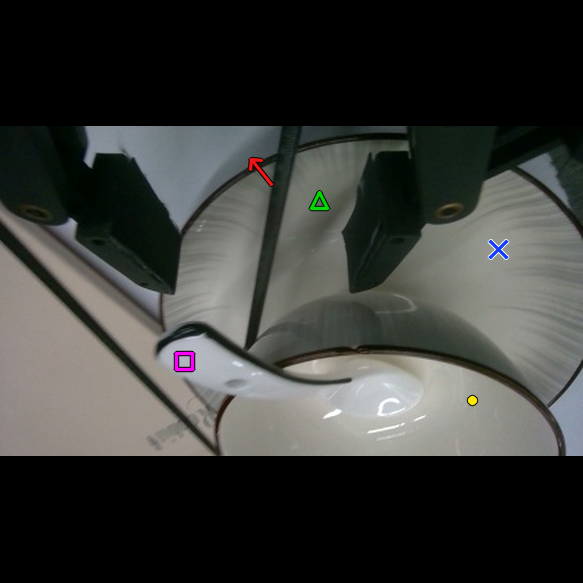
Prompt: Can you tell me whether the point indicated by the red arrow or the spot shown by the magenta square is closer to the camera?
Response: the spot shown by the magenta square

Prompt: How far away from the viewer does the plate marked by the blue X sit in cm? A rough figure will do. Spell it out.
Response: twelve centimetres

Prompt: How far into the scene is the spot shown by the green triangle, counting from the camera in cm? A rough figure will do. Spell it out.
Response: twelve centimetres

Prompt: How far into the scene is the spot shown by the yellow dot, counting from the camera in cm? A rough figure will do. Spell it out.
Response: twelve centimetres

